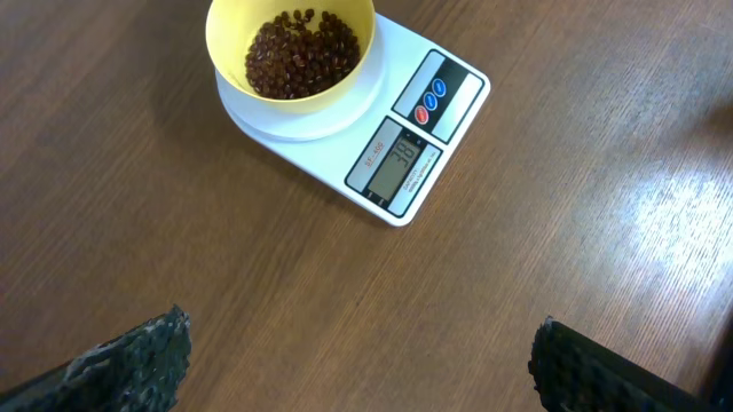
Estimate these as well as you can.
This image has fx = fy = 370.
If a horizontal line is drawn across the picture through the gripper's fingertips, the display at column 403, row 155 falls above it.
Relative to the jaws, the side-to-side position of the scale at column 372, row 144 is 5 mm to the right.
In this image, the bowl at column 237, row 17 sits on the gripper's left.
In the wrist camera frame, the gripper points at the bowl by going up.
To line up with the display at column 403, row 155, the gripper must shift right.
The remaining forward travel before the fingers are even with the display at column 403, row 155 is 221 mm.
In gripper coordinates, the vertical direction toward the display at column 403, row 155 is down.
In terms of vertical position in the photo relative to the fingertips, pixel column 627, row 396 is further down.
